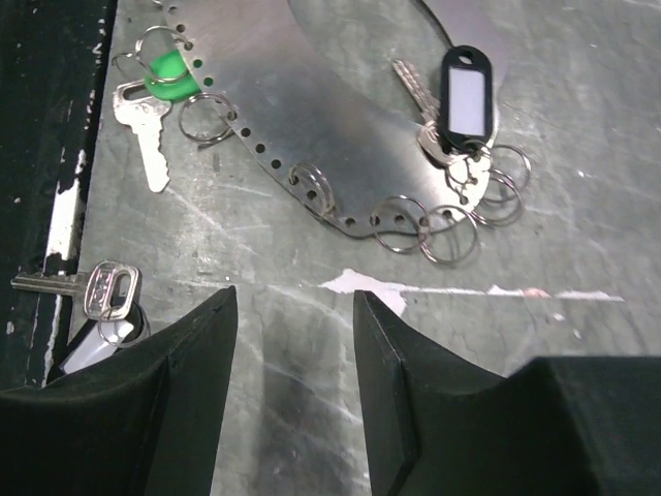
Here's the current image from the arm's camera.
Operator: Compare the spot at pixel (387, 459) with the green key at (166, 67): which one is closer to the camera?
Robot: spot at pixel (387, 459)
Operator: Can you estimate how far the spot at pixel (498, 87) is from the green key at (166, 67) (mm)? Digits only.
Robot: 145
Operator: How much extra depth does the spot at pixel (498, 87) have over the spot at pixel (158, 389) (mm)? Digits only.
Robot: 116
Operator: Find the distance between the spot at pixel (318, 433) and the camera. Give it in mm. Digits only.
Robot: 169
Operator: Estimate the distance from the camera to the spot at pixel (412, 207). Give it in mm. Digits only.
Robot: 183
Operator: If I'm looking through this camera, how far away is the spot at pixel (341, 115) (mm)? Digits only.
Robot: 190
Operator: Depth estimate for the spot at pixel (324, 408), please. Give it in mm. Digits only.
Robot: 170
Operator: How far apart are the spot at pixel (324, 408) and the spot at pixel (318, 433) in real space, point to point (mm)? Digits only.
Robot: 9
